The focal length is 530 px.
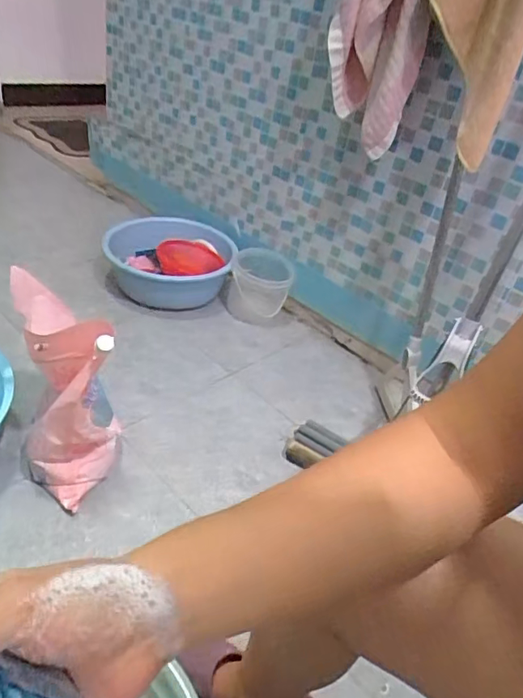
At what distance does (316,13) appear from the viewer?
1.061 meters

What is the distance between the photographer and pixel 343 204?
1.198m

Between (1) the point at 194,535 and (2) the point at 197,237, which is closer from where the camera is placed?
(1) the point at 194,535

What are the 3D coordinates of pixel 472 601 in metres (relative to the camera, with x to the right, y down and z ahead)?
(0.138, 0.165, 0.343)

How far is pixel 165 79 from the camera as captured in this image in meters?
1.506

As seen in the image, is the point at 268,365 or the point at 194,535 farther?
the point at 268,365

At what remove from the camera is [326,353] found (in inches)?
51.96

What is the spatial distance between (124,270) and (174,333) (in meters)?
0.195

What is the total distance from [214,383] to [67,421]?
437 mm

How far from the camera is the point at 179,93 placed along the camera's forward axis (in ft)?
5.004

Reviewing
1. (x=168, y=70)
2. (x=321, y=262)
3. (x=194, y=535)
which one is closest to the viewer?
(x=194, y=535)

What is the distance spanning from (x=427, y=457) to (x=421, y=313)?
838 mm

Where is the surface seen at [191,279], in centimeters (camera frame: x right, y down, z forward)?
(-17.0, -16.8, 127.7)

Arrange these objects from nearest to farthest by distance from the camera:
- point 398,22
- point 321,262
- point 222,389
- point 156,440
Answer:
point 398,22
point 156,440
point 222,389
point 321,262

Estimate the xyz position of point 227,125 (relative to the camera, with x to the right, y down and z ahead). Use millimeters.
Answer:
(-94, -608, 1430)

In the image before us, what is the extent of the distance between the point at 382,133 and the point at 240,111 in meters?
0.513

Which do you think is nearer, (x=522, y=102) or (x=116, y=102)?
(x=522, y=102)

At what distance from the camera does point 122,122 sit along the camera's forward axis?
1840 millimetres

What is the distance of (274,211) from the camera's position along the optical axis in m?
1.361

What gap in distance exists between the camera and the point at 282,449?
1.036m

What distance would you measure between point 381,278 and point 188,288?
1.539 feet

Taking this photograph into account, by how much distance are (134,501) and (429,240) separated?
2.516 feet

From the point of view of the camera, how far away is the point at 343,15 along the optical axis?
88.8cm
